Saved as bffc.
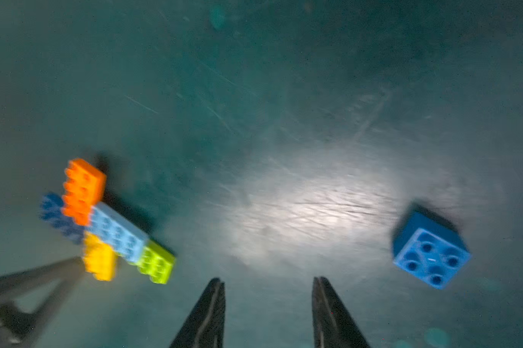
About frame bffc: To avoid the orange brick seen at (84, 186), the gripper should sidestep right.
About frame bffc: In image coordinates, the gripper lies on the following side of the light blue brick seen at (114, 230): right.
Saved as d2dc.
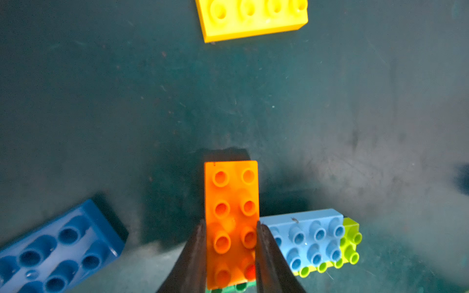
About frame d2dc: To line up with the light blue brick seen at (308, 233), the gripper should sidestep right.
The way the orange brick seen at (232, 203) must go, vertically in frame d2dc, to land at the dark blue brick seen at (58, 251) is down.
